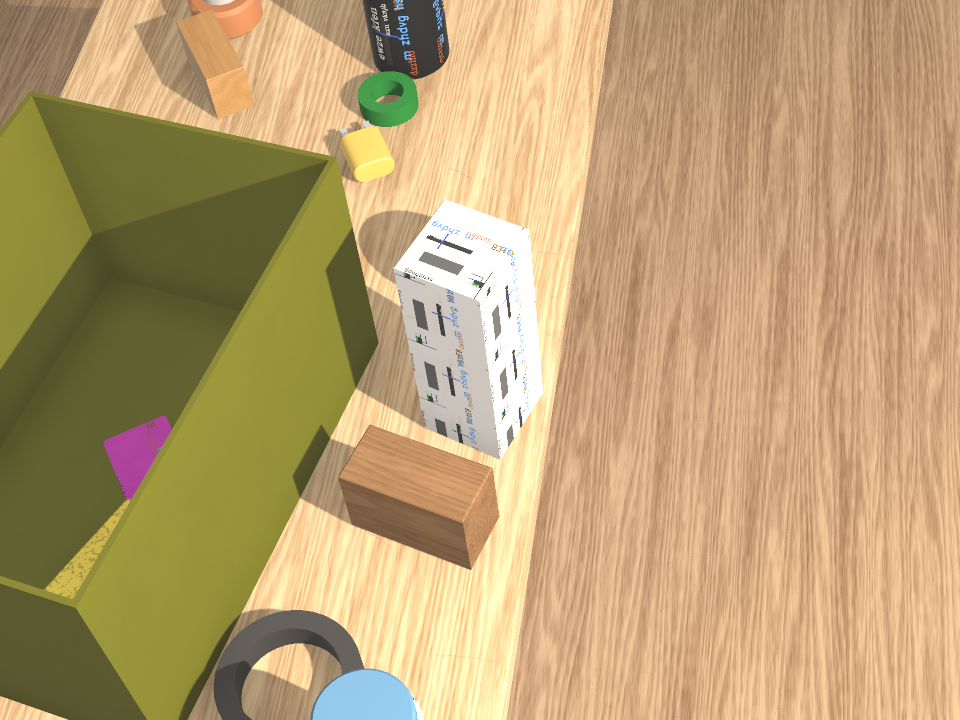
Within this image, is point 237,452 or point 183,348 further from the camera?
point 183,348

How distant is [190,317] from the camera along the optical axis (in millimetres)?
1280

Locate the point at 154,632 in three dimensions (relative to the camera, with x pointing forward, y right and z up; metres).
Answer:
(0.976, -0.213, -0.178)

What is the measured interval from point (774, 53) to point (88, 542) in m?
1.67

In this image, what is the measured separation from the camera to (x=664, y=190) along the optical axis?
2.28 metres

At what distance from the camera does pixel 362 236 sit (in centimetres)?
132.4

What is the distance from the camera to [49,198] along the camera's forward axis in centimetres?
119.6

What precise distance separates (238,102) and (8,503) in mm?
459

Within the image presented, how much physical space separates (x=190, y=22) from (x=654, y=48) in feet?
3.92

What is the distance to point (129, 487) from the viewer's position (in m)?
1.18

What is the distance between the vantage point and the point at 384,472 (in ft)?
3.57

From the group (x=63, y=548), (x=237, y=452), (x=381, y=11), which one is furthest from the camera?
(x=381, y=11)

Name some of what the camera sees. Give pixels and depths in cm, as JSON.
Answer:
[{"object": "block", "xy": [420, 496], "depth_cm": 107.2}, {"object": "charger", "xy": [366, 153], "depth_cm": 135.4}]

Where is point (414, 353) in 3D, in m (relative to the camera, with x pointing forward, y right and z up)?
(1.111, -0.049, 0.005)

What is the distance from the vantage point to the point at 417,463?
108.9cm

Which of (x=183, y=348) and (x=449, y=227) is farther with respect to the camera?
(x=183, y=348)

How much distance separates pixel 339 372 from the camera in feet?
3.87

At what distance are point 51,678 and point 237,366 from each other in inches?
9.60
